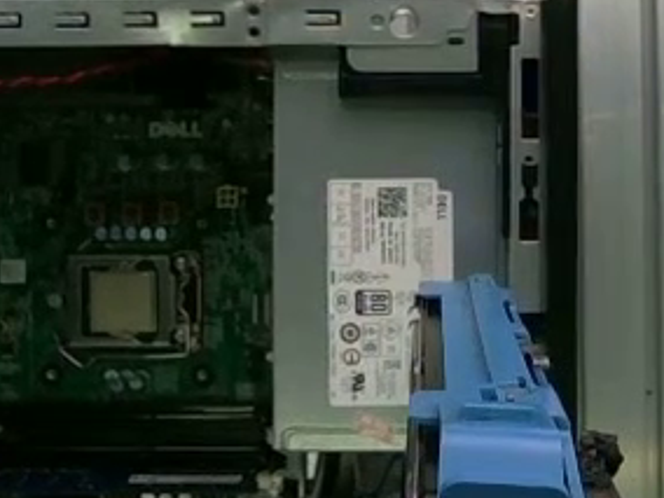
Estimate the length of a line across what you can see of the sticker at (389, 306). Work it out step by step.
Actual size: about 7.8 cm
Edges: (389, 178), (389, 407)
Apparent size = 407 - 178 = 229 px
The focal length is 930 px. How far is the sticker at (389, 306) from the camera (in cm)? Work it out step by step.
Distance = focal length * actual size / apparent size = 930 * 7.8 / 229 = 31.7 cm
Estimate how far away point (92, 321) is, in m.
0.450
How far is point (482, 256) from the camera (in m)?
0.313
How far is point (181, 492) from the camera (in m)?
0.444
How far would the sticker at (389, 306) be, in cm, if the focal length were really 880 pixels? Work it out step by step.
Distance = focal length * actual size / apparent size = 880 * 7.8 / 229 = 30.0 cm
